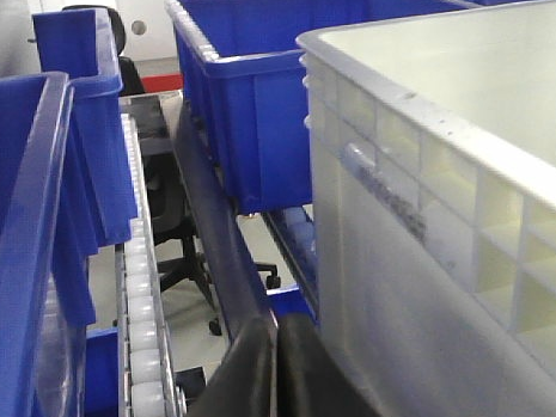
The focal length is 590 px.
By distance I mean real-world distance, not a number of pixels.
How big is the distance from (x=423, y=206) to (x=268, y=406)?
0.144m

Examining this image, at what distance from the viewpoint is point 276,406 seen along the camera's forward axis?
112 millimetres

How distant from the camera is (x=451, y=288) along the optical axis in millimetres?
214

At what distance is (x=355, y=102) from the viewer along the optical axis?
0.264m

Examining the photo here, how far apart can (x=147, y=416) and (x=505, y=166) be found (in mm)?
335

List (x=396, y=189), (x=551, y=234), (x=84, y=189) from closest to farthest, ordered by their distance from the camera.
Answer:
1. (x=551, y=234)
2. (x=396, y=189)
3. (x=84, y=189)

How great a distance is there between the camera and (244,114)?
573 millimetres

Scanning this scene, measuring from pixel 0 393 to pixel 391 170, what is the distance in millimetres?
160

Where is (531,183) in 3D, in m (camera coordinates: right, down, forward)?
(0.066, -0.007, 0.155)

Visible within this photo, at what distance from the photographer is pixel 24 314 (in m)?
0.200

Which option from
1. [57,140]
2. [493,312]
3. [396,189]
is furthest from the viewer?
[57,140]

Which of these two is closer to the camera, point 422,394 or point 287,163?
point 422,394

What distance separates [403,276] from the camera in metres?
0.261

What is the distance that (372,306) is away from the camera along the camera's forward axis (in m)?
0.319

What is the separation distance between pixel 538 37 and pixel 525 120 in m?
0.055

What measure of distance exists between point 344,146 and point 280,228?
372 millimetres

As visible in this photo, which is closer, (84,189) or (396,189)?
(396,189)

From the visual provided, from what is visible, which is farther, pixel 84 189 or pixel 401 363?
pixel 84 189

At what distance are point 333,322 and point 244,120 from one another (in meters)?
0.250

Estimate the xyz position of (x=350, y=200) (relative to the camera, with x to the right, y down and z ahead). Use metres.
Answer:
(0.038, -0.004, 0.312)

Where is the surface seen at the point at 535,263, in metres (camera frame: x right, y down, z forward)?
(0.069, 0.015, 0.161)

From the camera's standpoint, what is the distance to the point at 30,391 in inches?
6.83

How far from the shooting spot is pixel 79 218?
0.506 meters
